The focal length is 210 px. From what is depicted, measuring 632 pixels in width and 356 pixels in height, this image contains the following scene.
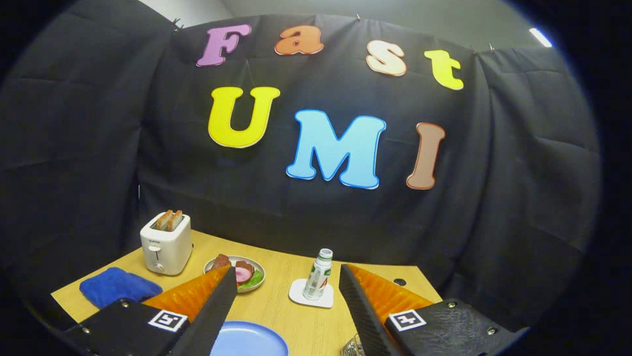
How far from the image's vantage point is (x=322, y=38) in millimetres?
744

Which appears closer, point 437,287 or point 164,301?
point 164,301

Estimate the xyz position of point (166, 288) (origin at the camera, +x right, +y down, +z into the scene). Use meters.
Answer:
(-0.421, 0.366, 0.421)

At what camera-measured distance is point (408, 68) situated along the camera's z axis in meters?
0.74

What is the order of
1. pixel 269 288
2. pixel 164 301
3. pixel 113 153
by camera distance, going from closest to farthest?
1. pixel 164 301
2. pixel 269 288
3. pixel 113 153

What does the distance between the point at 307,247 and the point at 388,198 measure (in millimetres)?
406

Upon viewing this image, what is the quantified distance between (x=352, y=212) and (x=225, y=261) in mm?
515

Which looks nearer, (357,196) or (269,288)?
(269,288)

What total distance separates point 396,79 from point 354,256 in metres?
0.87

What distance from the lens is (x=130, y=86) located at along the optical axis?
70.1 cm

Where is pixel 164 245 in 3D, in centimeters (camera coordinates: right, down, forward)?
(-41.6, 21.5, 45.6)

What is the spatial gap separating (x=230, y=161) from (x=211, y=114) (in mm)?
260

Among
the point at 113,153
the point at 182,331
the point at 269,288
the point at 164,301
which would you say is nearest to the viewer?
the point at 182,331

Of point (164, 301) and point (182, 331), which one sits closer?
point (182, 331)

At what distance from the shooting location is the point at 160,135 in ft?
2.78

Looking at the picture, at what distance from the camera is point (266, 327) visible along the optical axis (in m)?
0.36

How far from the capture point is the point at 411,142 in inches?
30.53

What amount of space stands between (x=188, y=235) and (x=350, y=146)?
0.69 meters

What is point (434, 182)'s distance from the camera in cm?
78.9

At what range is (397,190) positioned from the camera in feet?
2.63

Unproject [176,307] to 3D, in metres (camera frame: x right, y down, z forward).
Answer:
(-0.063, 0.069, 0.065)

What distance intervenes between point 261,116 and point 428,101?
2.292 feet

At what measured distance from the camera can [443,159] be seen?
0.77 metres
